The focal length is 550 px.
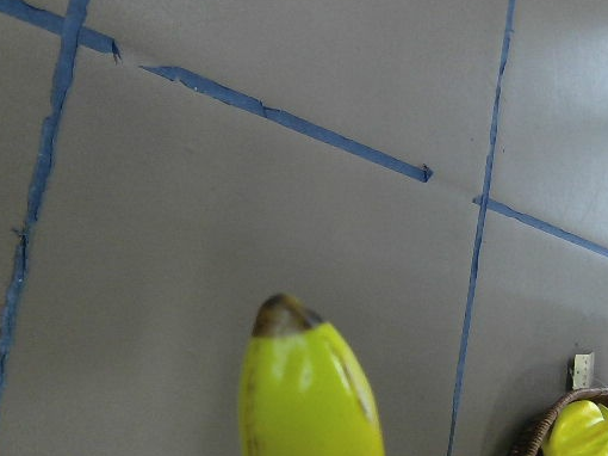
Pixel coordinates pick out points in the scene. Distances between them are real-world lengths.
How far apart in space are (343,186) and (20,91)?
0.751 ft

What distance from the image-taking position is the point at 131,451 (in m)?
0.319

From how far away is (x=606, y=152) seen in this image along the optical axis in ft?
2.359

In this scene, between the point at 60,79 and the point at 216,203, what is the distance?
0.373 feet

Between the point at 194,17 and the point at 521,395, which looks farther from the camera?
the point at 521,395

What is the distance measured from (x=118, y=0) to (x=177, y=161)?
0.308ft

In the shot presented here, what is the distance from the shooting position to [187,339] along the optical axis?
13.45 inches

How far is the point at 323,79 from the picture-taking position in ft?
1.346

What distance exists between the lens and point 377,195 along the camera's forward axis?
44.9cm

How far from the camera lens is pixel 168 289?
33.3cm

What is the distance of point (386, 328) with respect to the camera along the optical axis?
45.9 centimetres

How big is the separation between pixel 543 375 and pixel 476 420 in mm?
133

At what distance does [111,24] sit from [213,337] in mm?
194

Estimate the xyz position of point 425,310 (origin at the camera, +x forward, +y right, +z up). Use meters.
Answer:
(0.491, 0.107, -0.073)

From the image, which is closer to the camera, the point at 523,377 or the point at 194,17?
the point at 194,17

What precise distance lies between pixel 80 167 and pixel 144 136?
0.138 ft

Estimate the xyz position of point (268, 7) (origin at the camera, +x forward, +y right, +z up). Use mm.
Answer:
(377, -24, 148)

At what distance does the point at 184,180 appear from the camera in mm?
339

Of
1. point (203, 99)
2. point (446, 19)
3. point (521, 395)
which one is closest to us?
point (203, 99)

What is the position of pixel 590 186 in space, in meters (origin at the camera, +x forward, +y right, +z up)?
(0.694, 0.355, 0.051)

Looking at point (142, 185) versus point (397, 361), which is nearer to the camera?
point (142, 185)

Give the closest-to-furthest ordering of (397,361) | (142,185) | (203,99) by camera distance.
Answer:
(142,185), (203,99), (397,361)

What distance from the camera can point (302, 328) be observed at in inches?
5.43
